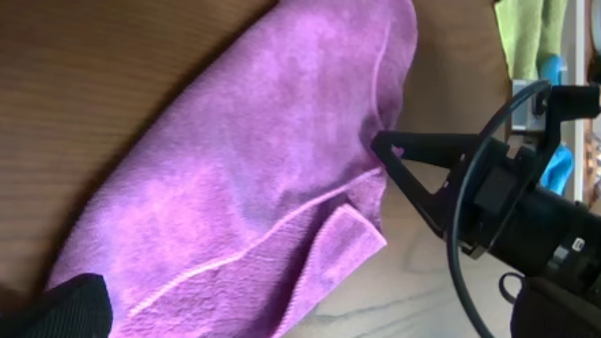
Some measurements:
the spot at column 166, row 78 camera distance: 21.6 centimeters.
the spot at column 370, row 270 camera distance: 36.9 centimeters.
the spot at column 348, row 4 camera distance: 28.8 centimeters.
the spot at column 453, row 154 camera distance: 30.0 centimeters.
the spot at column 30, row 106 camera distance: 17.3 centimeters.
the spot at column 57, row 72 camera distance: 17.9 centimeters.
